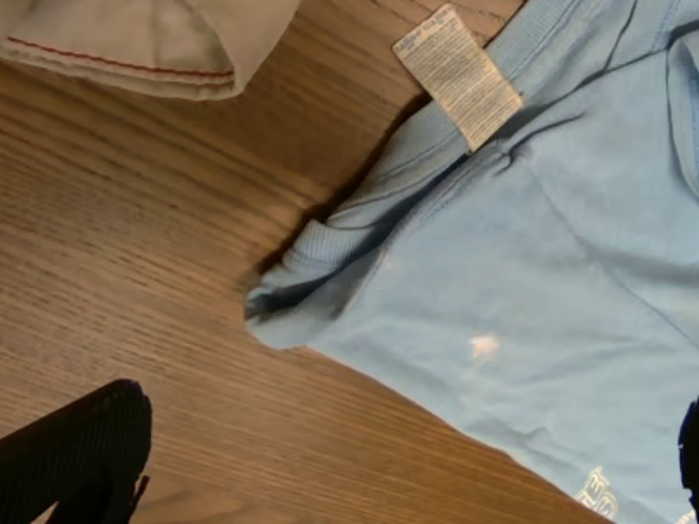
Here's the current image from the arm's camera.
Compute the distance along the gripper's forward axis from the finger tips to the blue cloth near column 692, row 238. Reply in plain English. Still 6.0 inches.
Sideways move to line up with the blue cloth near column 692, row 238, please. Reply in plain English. It comes to 4.9 inches to the right.
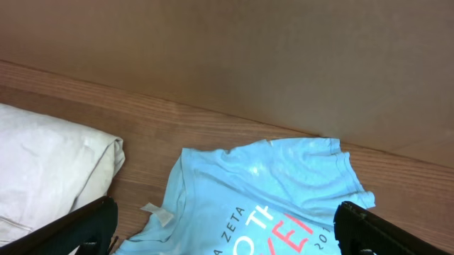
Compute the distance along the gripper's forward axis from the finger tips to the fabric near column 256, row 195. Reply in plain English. Still 9.6 inches.
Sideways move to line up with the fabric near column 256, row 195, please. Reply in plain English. It comes to 2.0 inches to the right.
